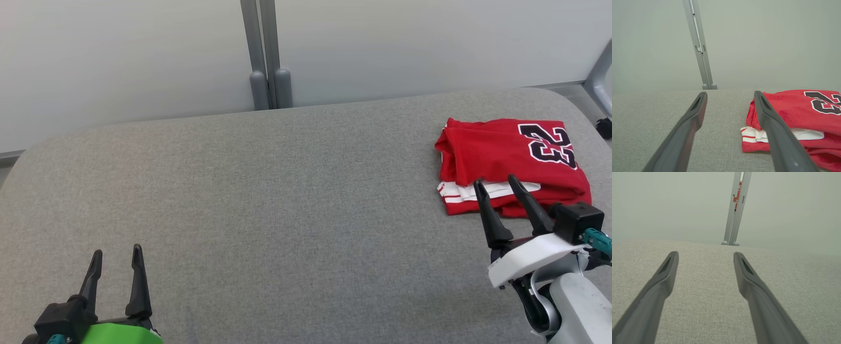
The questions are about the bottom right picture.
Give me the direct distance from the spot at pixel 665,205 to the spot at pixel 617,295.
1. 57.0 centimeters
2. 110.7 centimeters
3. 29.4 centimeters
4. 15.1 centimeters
1
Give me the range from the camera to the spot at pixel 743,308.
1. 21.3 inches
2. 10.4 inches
2
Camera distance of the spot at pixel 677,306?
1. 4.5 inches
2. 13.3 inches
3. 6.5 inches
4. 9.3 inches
4
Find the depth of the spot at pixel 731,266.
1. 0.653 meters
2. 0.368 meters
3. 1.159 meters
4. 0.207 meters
2
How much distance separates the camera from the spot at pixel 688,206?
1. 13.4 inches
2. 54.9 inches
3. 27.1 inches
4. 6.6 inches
3
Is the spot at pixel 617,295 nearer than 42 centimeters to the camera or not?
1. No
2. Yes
2
